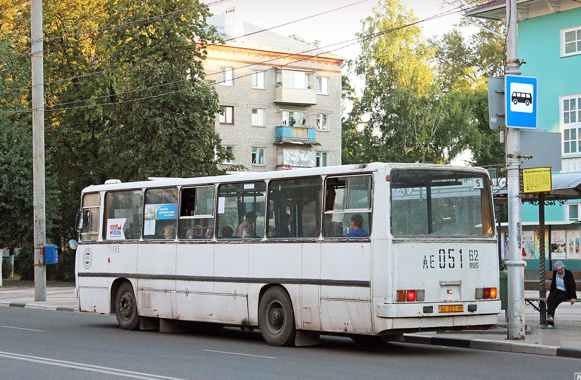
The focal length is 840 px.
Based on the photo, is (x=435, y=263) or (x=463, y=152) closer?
(x=435, y=263)

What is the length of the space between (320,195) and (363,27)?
1915 inches

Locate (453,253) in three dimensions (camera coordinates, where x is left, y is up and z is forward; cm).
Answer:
(-259, -101, 1341)

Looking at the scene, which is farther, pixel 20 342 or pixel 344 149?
pixel 344 149

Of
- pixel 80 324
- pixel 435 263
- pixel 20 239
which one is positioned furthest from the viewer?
pixel 20 239

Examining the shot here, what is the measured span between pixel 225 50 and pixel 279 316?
1863 inches

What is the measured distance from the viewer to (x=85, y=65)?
42.8 m

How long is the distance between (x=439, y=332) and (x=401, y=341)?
0.77 meters

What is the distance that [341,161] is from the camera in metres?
68.5

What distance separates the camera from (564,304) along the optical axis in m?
24.3

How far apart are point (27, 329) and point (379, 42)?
148 ft

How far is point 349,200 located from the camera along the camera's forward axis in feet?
44.4

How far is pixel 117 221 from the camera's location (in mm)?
18662

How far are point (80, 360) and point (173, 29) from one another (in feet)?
92.7

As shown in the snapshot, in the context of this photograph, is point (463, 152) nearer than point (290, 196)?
No

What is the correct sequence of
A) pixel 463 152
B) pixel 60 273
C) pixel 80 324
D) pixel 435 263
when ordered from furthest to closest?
1. pixel 463 152
2. pixel 60 273
3. pixel 80 324
4. pixel 435 263

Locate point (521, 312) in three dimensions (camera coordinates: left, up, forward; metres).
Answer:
(-3.98, -2.10, 14.47)

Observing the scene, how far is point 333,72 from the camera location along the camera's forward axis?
65.0 meters

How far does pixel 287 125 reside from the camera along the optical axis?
2452 inches

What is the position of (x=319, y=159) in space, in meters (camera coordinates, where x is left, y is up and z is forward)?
(-2.25, 2.33, 64.51)

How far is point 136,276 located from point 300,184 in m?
5.31

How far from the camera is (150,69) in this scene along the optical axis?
37.8m

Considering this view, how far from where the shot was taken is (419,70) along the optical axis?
59288 mm
